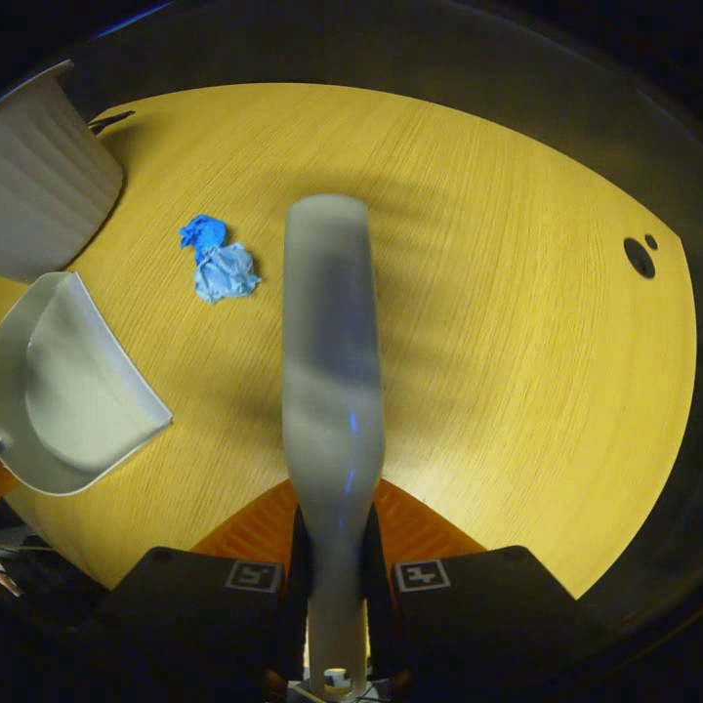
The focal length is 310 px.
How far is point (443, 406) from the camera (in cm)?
18.6
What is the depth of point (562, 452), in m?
0.174
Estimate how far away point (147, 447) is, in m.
0.202
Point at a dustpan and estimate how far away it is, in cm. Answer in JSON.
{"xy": [60, 394], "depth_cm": 20.7}
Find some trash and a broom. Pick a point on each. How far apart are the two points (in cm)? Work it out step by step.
Trash: pixel (219, 264), depth ≈ 18.7 cm
Broom: pixel (330, 362), depth ≈ 10.8 cm
Difference across the image ≈ 10.1 cm
Depth difference = 18.7 - 10.8 = 7.9 cm
Straight-line distance = √(difference across the image² + depth difference²) = √(10.1² + 7.9²) = 12.8 cm
